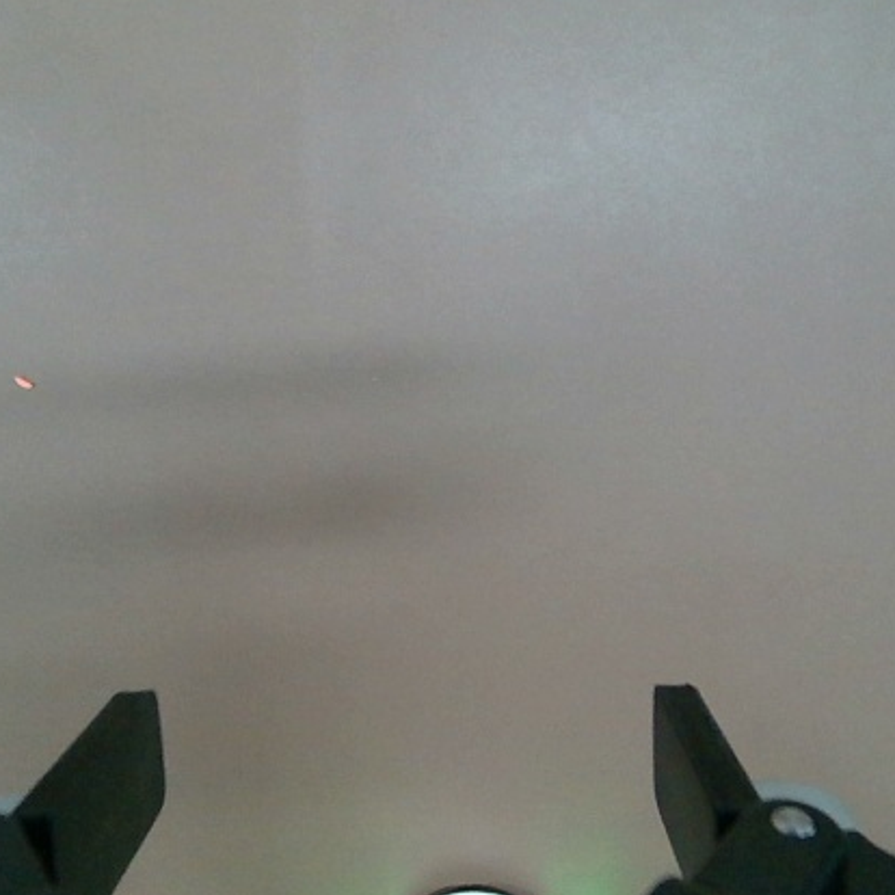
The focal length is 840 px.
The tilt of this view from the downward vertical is 15 degrees.
